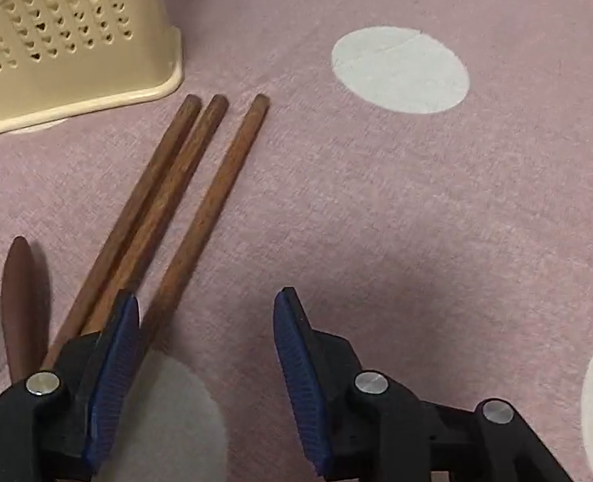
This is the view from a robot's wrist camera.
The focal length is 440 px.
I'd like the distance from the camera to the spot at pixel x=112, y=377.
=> 3.5 inches.
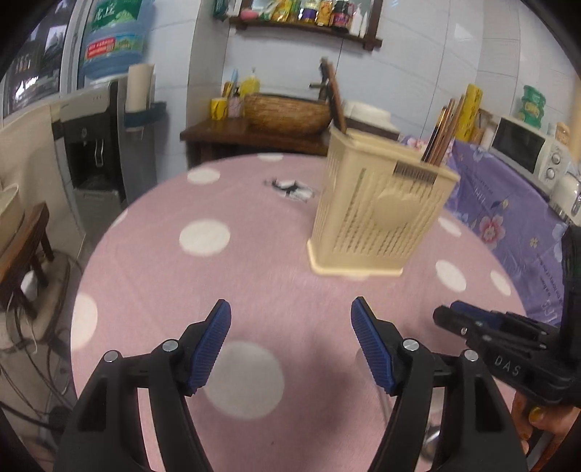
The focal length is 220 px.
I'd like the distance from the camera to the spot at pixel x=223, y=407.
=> 5.3 inches.
